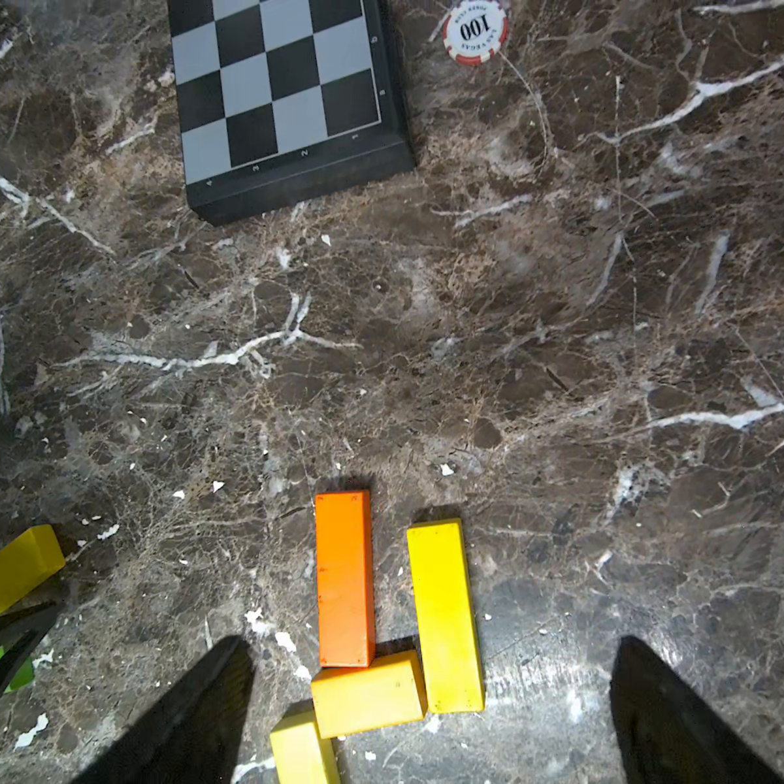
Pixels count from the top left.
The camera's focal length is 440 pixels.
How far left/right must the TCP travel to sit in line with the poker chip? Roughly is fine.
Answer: Right 3 cm
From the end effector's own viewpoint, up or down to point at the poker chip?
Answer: Up
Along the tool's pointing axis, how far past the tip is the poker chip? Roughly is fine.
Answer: About 28 cm
